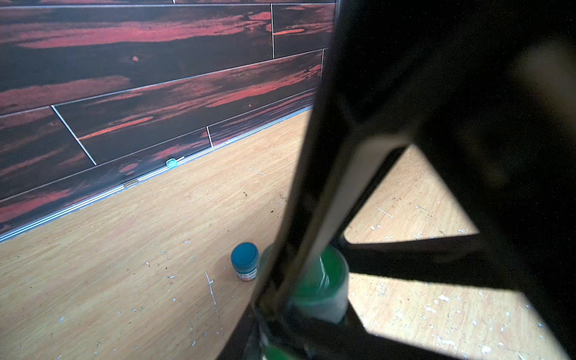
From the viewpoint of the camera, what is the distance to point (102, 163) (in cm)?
37.3

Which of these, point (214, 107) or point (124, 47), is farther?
point (214, 107)

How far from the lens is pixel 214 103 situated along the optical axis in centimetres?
47.6

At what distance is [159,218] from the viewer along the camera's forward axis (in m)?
0.329

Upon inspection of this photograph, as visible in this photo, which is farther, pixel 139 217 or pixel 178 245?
pixel 139 217

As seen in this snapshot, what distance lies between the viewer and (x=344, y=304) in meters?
0.073

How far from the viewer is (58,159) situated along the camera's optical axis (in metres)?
0.329

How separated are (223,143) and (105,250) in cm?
31.7

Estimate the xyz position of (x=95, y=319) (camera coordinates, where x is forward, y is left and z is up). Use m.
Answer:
(0.224, 0.223, -0.143)

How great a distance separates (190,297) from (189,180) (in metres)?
0.223

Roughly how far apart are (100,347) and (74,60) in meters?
0.360

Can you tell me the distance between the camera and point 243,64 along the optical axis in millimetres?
483

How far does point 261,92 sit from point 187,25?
215 millimetres

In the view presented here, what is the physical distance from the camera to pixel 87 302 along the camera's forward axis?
0.777 ft

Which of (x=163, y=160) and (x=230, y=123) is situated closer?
(x=163, y=160)

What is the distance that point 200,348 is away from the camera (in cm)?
20.4

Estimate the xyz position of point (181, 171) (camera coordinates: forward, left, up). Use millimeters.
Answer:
(421, 237, 21)

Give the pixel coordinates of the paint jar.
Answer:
(323, 292)
